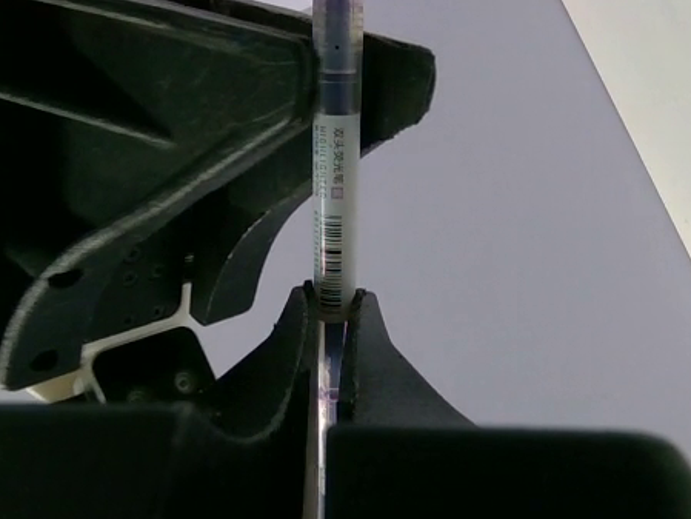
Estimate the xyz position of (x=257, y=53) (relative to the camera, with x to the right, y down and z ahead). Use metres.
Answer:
(-0.014, -0.033, 0.095)

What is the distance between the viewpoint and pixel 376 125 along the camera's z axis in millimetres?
125

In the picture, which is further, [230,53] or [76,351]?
[76,351]

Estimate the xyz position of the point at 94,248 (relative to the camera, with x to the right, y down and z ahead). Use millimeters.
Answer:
(-55, -2, 135)

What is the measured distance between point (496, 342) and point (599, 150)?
0.252 m

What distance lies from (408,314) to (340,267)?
0.571 metres

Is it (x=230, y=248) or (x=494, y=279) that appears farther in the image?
(x=494, y=279)

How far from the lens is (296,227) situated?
74.2 centimetres

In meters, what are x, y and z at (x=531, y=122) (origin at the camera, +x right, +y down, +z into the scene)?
(0.224, -0.165, 0.710)

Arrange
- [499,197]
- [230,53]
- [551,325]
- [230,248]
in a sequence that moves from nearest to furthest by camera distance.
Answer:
[230,53], [230,248], [551,325], [499,197]

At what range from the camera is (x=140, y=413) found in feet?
0.118

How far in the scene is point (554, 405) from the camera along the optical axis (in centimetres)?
62.5

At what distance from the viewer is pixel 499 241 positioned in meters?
0.684

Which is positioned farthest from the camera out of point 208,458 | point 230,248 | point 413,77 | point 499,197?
point 499,197

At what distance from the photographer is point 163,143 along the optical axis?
0.374 ft

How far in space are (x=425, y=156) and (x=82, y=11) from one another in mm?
644

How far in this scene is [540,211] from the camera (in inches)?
26.76

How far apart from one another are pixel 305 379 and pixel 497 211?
634 millimetres

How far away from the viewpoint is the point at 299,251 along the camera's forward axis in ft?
2.403

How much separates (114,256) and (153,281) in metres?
0.050

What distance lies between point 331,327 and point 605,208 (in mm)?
624

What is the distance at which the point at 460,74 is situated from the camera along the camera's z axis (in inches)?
29.68

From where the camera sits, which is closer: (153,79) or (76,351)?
(153,79)
